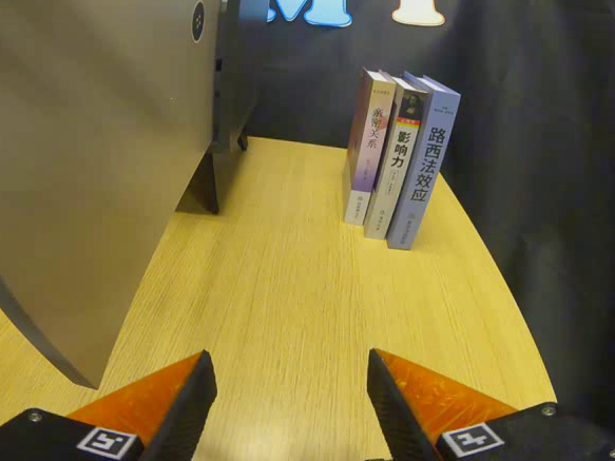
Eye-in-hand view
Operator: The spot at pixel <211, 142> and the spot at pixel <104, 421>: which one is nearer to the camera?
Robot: spot at pixel <104, 421>
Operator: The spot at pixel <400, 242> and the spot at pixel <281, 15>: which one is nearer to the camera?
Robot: spot at pixel <400, 242>
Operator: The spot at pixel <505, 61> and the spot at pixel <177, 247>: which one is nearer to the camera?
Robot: spot at pixel <177, 247>
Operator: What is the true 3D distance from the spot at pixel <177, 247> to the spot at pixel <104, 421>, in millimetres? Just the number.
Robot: 356
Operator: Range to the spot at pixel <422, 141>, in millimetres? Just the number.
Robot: 365
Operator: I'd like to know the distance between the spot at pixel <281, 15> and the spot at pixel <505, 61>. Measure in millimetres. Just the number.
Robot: 646
